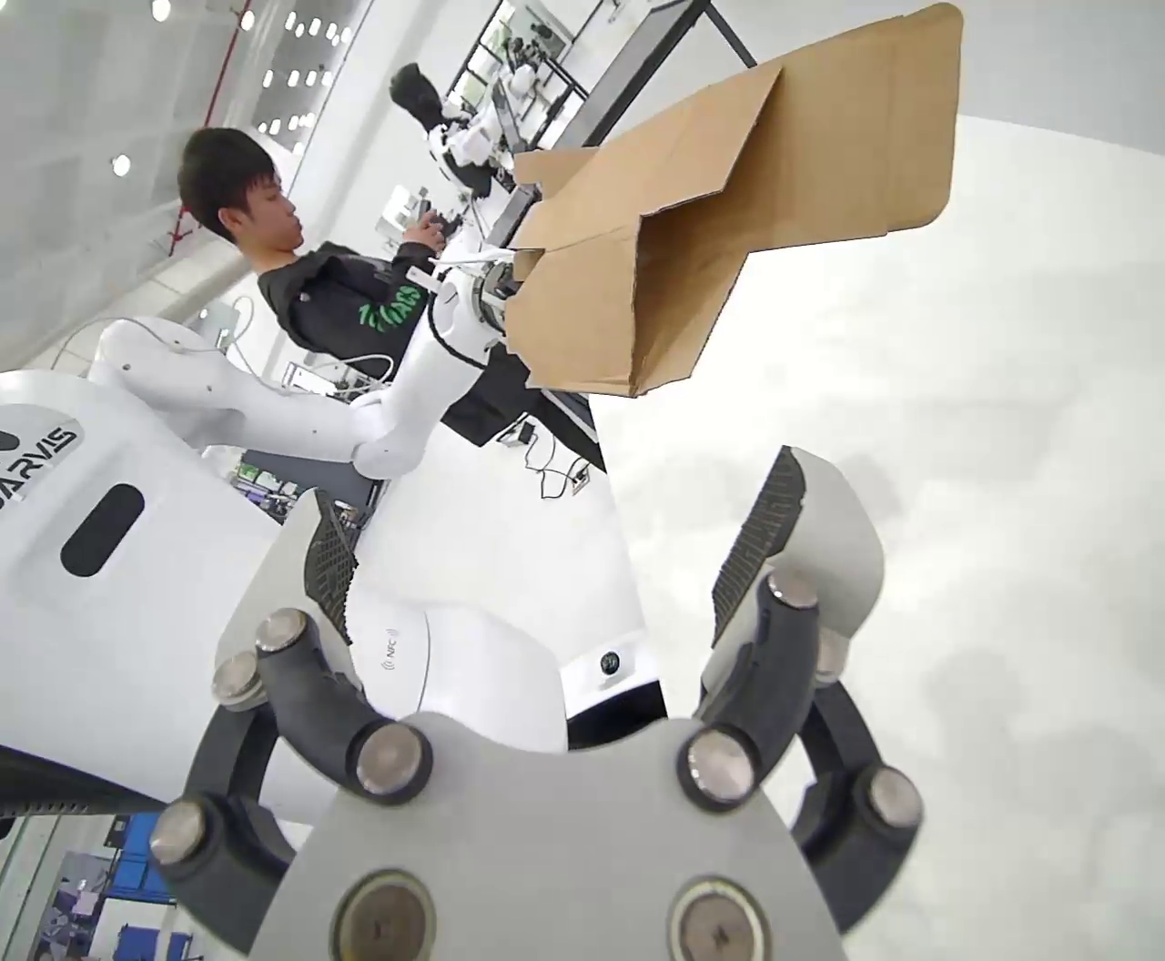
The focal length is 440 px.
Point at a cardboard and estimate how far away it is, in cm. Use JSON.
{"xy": [835, 138], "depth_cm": 15.8}
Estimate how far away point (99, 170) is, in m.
3.78
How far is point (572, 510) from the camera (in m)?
2.12
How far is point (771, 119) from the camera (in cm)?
17.3
